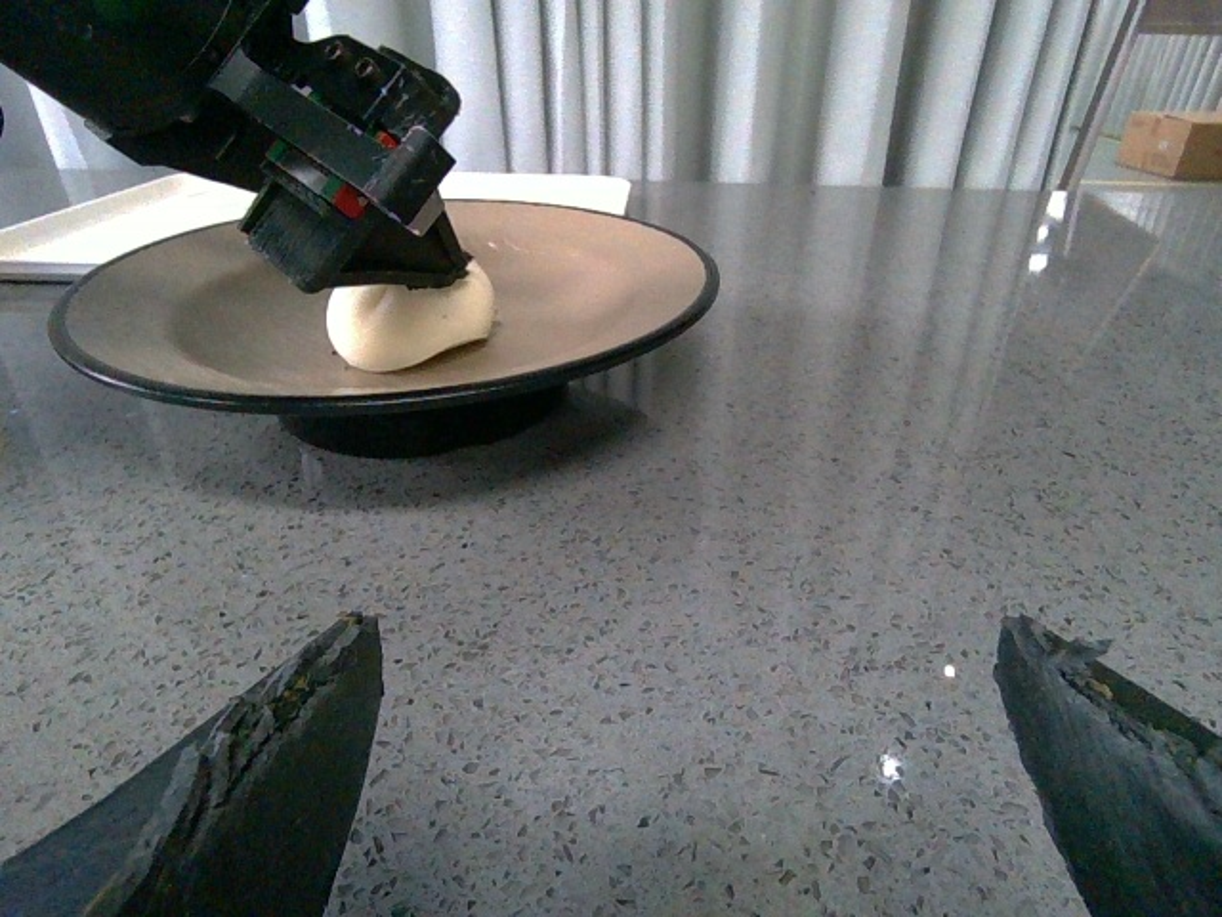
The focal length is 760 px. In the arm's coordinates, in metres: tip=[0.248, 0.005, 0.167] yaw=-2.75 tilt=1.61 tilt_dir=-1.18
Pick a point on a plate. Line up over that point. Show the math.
Plate: at (188, 319)
Where the gripper would land: (668, 905)
Error right in the image: about -0.160 m
Error up in the image: about 0.183 m
Image right, in the arm's axes = (cos(yaw), sin(yaw)) = (cos(-2.75), sin(-2.75)) = (-0.924, -0.382)
Image up, in the arm's axes = (-sin(yaw), cos(yaw)) = (0.382, -0.924)
Move = error right * image right + error up * image up = -0.160 * (-0.924, -0.382) + 0.183 * (0.382, -0.924) = (0.218, -0.108) m
New position = tip + move = (0.248, 0.005) + (0.218, -0.108) = (0.466, -0.103) m
Length of the move = sqrt(0.218^2 + (-0.108)^2) = 0.243 m
Lined up to begin with (within 0.02 m)? 0.243 >= 0.02, so no
